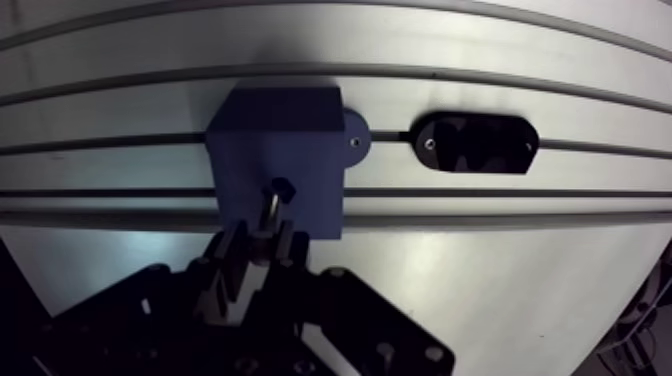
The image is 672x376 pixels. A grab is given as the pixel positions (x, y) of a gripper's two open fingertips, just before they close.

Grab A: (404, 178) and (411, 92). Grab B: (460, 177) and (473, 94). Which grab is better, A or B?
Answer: B

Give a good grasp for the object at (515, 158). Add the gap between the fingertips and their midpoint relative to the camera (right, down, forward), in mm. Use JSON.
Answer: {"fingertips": [[472, 175], [485, 98]], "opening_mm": 64, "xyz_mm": [108, -44, 267]}

